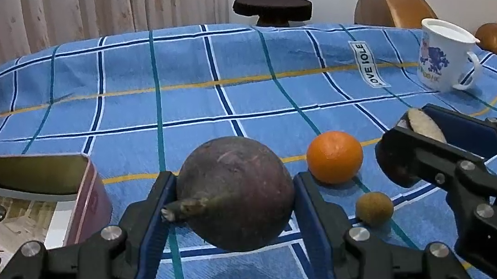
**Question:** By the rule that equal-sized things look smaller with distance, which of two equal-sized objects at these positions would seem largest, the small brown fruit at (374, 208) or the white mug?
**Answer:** the small brown fruit

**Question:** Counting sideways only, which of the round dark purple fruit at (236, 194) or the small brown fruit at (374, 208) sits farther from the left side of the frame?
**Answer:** the small brown fruit

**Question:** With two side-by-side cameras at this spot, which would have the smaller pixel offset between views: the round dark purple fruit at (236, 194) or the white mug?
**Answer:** the white mug

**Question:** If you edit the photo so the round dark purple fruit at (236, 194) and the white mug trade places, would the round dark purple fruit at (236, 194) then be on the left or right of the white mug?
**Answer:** right

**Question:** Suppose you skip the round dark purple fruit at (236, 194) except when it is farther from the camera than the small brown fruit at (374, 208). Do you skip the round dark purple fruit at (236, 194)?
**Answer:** yes

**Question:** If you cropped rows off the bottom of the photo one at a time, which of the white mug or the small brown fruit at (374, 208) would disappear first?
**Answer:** the small brown fruit

